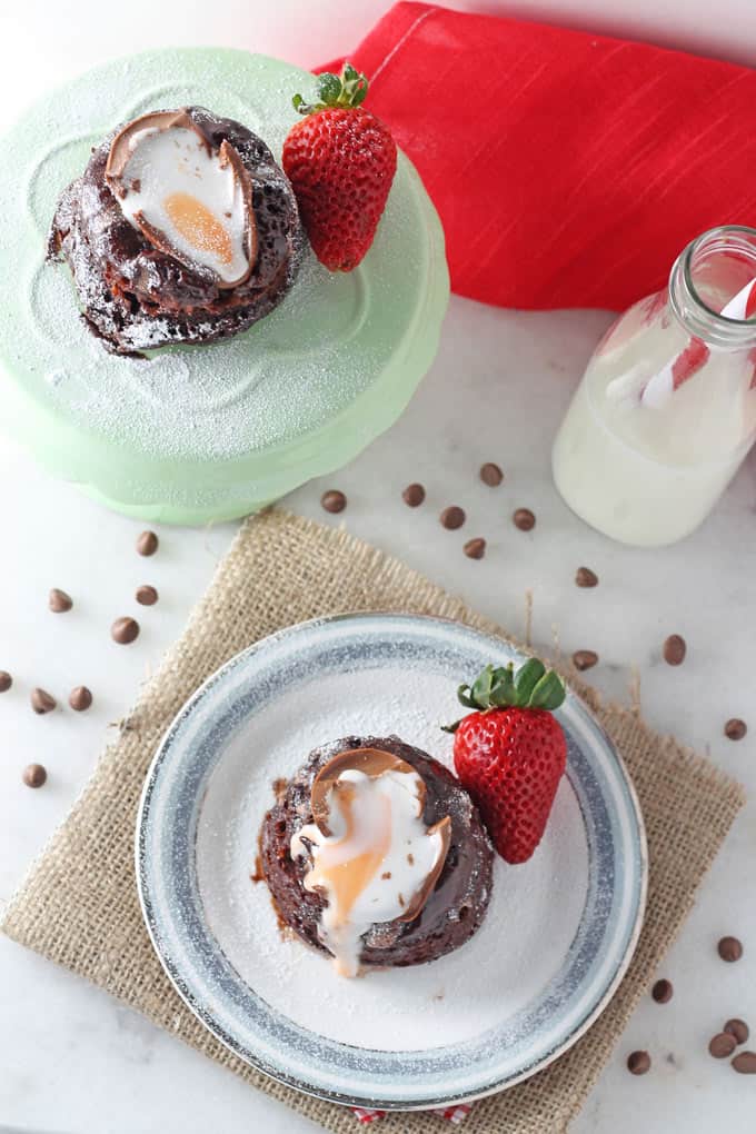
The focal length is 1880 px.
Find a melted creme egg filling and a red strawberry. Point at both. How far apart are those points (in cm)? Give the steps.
Melted creme egg filling: pixel (368, 848), depth ≈ 61.9 cm
Red strawberry: pixel (340, 168), depth ≈ 58.8 cm
Gap across the image ≈ 21.7 cm
Depth gap = 61.9 - 58.8 = 3.1 cm
Total distance = sqrt(gap across the image^2 + depth gap^2) = sqrt(21.7^2 + 3.1^2) = 21.9 cm
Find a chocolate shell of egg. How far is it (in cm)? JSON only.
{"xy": [185, 194], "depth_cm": 57.6}
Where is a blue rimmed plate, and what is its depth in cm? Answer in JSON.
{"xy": [390, 1010], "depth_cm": 67.7}
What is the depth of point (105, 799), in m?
0.698
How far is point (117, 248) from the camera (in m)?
0.582
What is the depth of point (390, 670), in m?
0.700
